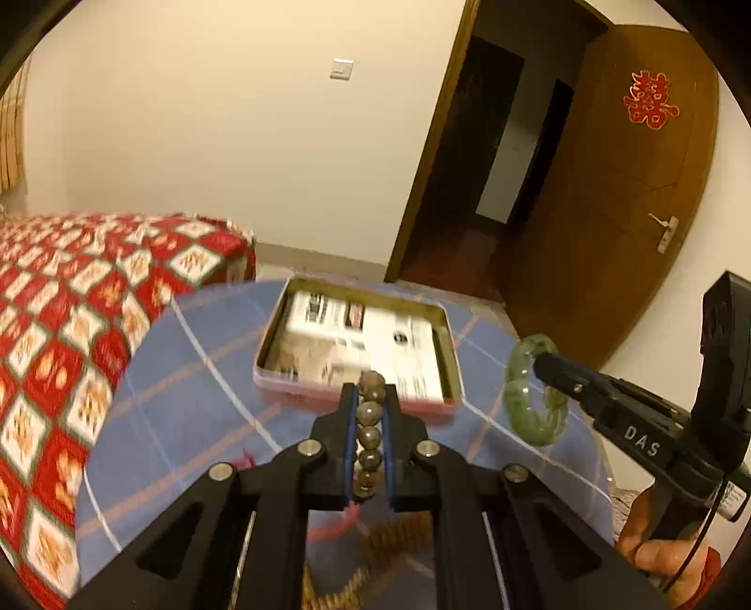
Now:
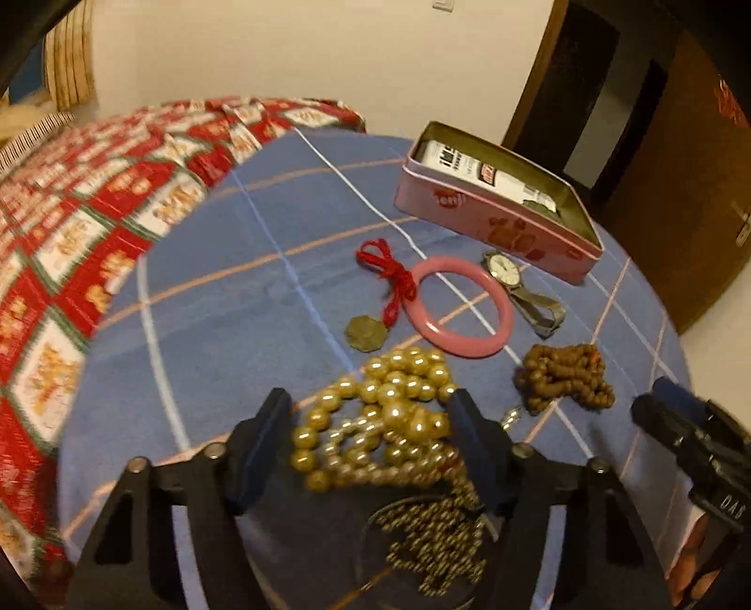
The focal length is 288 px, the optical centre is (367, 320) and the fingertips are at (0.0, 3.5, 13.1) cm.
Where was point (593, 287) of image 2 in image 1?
[466, 417]
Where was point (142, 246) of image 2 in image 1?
[79, 450]
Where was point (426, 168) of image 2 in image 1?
[272, 377]
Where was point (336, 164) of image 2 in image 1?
[209, 353]
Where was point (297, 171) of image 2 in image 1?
[177, 371]
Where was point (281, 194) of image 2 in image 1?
[167, 403]
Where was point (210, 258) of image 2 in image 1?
[129, 480]
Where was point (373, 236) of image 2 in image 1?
[239, 445]
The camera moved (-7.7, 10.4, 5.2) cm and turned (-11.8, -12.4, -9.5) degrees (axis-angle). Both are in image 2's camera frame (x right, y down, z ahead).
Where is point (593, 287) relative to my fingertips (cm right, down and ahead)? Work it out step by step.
Match in image 1: (466, 417)
Lens distortion: too large to triangulate
Depth ~ 23.0 cm
Right of the camera ~ 23.6 cm
Down from the camera ~ -3.4 cm
Offset = (right, down, depth) - fingertips = (23.6, -3.4, 23.0) - (0.0, 3.5, 13.1) = (23.6, -6.9, 9.9) cm
If I closed now, would that point be between the fingertips? no
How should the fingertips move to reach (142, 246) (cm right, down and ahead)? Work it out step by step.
Match in image 1: (79, 450)
Lens distortion: too large to triangulate
Depth ~ 17.6 cm
Right of the camera ~ -18.3 cm
Down from the camera ~ -6.0 cm
Offset = (right, down, depth) - fingertips = (-18.3, -6.0, 17.6) - (0.0, 3.5, 13.1) = (-18.3, -9.5, 4.5) cm
If I closed now, would that point be between the fingertips? no
